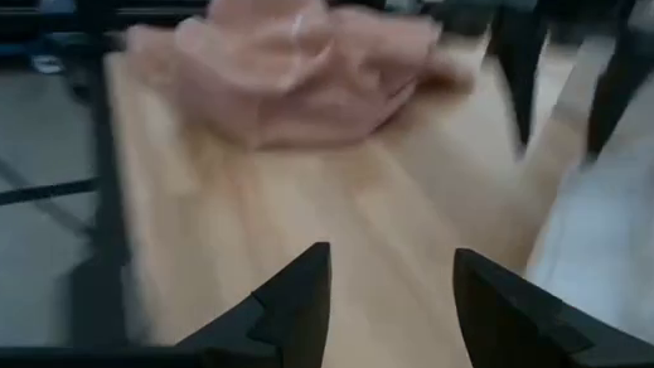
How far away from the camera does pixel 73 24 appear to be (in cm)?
43.9

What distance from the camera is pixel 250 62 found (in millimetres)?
375

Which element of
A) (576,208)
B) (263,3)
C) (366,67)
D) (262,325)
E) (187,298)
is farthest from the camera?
(263,3)

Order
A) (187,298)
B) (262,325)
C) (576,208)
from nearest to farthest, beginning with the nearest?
(262,325) → (187,298) → (576,208)

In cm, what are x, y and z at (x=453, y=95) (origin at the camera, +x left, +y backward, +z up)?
(-14.6, -46.2, 10.2)

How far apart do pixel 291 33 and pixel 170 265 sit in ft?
0.879

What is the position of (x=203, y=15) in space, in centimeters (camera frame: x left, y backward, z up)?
(15.0, -51.4, 20.6)

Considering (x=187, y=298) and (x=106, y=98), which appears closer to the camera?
(x=187, y=298)

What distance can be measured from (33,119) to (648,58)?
1.468 feet

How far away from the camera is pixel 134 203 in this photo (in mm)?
274

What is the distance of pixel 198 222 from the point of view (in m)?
0.267

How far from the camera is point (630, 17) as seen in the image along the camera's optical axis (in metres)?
0.243

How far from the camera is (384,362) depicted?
0.202 metres

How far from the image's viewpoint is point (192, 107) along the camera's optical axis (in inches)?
13.08

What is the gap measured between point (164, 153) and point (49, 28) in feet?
0.789

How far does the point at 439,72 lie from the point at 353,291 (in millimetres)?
303

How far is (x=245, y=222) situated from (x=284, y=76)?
0.142m

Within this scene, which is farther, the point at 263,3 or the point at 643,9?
the point at 263,3

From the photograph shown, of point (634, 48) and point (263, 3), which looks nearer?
point (634, 48)

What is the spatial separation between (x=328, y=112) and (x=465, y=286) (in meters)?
0.272

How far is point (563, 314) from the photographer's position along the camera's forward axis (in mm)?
66

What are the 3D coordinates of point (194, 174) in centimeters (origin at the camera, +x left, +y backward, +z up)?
(9.5, -30.3, 0.7)

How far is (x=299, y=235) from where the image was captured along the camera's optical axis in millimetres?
266
